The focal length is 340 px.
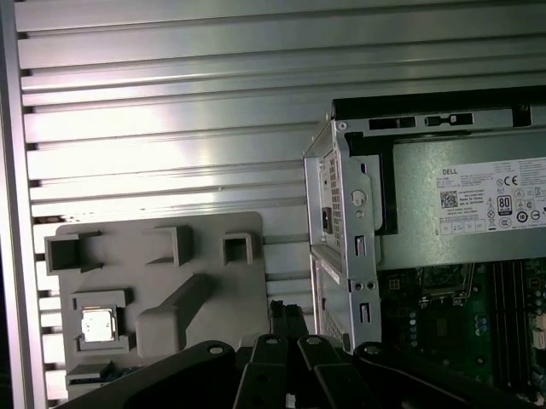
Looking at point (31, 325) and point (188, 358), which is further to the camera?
point (31, 325)

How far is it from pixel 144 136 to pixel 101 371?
0.246m

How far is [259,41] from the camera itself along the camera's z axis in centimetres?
36.0

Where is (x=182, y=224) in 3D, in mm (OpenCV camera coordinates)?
(-94, 14, 359)

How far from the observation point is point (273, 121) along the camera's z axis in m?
0.361

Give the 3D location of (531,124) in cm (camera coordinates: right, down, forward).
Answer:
(15.2, -5.0, 19.5)

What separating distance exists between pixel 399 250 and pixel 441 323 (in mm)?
196

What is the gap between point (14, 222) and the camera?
36.2 cm

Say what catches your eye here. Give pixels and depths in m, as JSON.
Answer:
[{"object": "cpu", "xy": [98, 325], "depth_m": 0.344}]

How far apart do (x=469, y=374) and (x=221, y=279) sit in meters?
0.278

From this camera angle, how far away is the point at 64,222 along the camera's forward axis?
364 millimetres

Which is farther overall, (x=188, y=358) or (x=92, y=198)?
(x=92, y=198)

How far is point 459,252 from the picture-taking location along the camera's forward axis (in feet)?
0.674

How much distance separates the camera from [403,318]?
1.130 ft

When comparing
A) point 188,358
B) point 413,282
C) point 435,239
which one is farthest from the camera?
point 413,282

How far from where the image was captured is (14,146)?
362 mm

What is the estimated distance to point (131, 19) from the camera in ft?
1.180

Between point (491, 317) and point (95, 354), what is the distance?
1.350ft
